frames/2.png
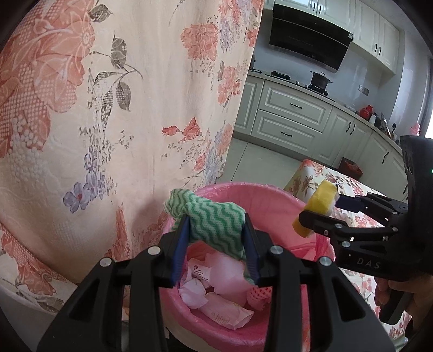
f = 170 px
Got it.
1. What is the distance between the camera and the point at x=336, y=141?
55.7 inches
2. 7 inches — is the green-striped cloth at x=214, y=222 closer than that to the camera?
yes
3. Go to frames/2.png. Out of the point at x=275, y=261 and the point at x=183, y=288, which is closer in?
the point at x=275, y=261
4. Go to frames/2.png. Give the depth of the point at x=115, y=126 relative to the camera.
5.3 inches
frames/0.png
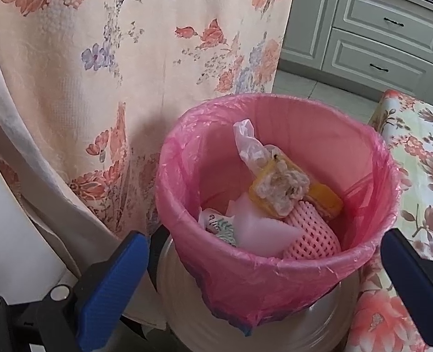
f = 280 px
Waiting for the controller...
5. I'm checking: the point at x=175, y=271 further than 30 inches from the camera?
no
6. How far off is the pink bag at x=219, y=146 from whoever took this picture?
14.3 inches
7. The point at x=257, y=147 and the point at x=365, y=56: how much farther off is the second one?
44.9 inches
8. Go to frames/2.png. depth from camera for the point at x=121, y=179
6.5 inches
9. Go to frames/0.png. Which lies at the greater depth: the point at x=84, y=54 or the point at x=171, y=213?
the point at x=171, y=213
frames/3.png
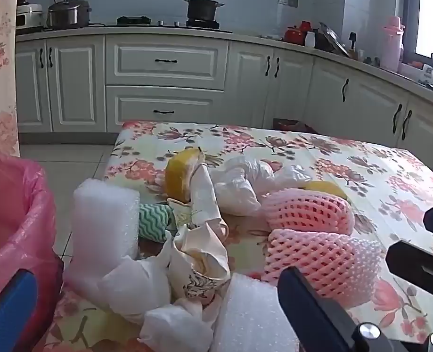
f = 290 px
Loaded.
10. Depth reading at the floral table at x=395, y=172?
22.7 inches
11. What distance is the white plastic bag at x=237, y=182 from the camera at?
12.7 inches
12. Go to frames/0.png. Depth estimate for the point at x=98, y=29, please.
6.8 inches
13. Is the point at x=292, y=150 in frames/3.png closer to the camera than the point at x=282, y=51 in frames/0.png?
yes
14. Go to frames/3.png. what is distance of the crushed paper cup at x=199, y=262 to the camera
8.1 inches
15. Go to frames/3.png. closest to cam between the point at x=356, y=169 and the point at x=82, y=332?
the point at x=82, y=332
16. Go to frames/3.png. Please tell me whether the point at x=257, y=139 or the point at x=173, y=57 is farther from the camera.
the point at x=173, y=57
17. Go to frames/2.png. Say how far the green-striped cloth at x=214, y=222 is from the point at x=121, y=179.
4.8 inches
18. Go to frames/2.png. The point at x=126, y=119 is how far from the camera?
5.7 inches
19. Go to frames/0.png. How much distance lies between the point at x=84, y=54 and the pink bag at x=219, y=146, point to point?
8.7 inches
